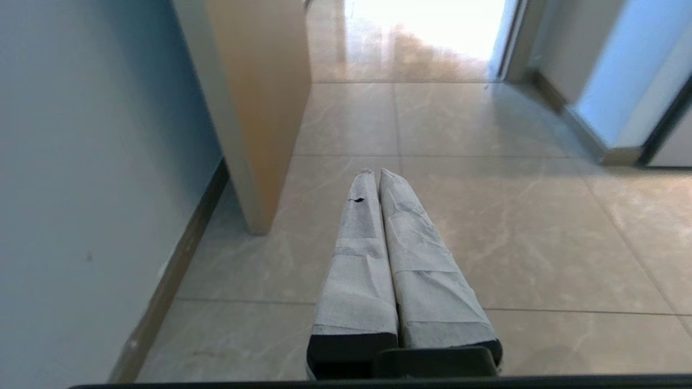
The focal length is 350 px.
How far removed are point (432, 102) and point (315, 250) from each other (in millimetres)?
948

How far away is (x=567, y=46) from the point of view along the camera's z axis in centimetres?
139.6

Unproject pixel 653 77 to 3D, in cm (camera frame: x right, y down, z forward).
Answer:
(87.9, -35.1, 100.4)

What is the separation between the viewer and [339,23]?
2.427m

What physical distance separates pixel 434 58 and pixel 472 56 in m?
0.217

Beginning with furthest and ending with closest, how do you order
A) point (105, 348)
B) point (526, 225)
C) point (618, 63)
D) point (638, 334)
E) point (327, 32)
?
1. point (327, 32)
2. point (618, 63)
3. point (526, 225)
4. point (638, 334)
5. point (105, 348)

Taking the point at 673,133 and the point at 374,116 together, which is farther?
the point at 374,116

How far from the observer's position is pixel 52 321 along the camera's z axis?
54.6 centimetres

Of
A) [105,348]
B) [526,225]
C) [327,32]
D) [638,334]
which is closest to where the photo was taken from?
[105,348]

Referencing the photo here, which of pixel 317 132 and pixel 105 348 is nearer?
pixel 105 348

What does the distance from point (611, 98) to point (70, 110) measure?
146.7cm

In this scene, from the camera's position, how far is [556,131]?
1.369 m

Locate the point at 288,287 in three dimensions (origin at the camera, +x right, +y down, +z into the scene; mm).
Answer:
(-146, 220, 890)

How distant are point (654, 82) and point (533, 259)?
25.19 inches

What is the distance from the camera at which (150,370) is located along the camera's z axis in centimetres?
74.4

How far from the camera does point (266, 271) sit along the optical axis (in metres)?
0.925

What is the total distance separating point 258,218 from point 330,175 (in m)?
0.336

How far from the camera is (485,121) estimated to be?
4.719 feet

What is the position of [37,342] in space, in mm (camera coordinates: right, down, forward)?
(-461, 212, 523)

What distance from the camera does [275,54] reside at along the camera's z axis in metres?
1.060

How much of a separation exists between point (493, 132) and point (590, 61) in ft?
1.329

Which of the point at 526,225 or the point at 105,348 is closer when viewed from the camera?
the point at 105,348

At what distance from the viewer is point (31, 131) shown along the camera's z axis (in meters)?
0.510
